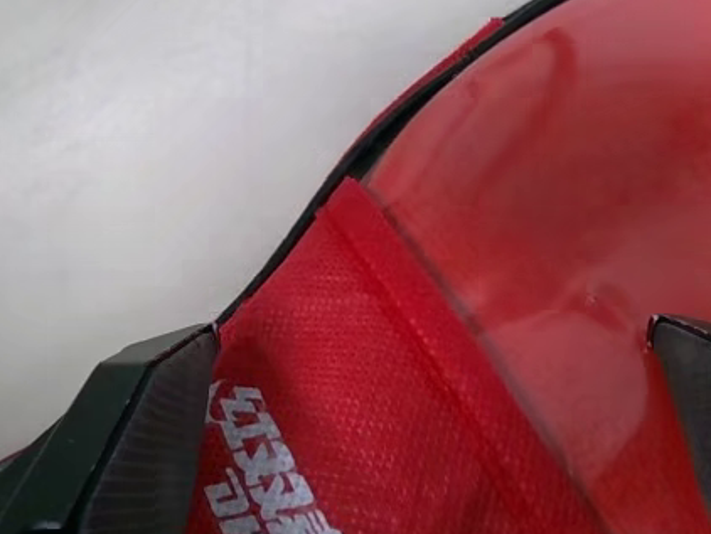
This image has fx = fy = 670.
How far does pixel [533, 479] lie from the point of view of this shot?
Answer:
approx. 3.6 inches
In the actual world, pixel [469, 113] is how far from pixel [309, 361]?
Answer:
approx. 2.1 inches
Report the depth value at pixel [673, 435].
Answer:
approx. 3.8 inches
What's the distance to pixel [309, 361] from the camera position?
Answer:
approx. 4.2 inches
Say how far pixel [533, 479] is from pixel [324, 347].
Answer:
approx. 1.5 inches
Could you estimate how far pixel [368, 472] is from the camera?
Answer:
approx. 3.7 inches
